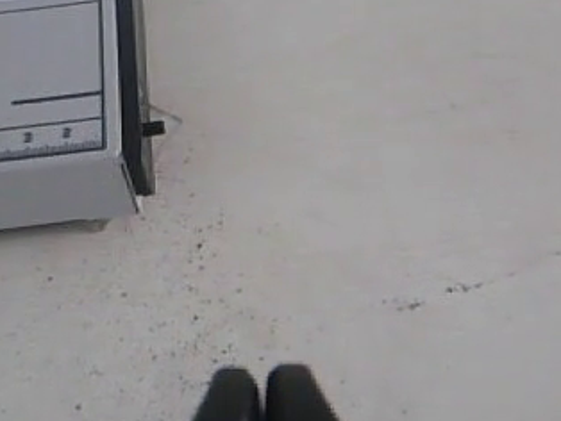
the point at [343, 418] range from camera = 222 mm
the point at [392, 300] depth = 236 mm
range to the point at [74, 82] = 231 mm
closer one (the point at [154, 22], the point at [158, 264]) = The point at [158, 264]
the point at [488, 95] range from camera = 266 mm
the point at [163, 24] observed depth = 286 mm
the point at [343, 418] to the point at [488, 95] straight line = 108 mm
